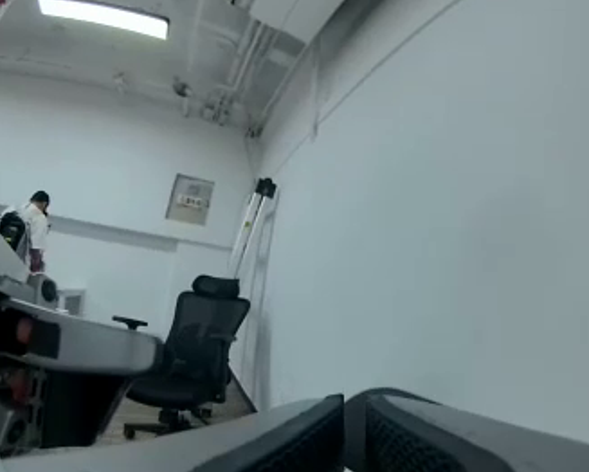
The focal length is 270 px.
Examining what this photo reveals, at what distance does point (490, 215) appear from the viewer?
54.8 cm

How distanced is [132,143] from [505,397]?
381.8cm

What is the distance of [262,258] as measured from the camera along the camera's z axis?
2.306 metres

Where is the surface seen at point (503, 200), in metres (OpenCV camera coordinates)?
(0.483, -0.092, 0.523)

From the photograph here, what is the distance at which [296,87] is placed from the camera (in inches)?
98.24

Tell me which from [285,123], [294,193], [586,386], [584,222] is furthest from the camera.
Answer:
[285,123]

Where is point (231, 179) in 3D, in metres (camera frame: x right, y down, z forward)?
(-0.770, -0.687, 3.326)

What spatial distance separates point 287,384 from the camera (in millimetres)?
1403

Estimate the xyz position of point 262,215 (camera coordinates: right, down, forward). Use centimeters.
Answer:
(-26.5, -16.9, 224.7)

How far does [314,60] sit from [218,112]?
159.4cm

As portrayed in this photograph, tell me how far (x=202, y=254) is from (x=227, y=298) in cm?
138.9

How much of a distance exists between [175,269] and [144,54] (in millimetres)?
2346

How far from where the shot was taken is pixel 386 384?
73.5 cm

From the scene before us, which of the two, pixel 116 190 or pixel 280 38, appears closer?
pixel 280 38

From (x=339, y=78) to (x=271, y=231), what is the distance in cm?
124.4

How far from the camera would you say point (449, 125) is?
0.730 m

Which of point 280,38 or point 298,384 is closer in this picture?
point 298,384

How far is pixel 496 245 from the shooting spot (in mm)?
519

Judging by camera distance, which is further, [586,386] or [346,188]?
[346,188]

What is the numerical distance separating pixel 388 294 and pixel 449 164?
448 millimetres

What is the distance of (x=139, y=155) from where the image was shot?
304.7 centimetres

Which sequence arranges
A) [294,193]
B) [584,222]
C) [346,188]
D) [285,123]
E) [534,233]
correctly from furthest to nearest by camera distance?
[285,123], [294,193], [346,188], [534,233], [584,222]

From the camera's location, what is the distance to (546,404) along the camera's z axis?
32.1 centimetres
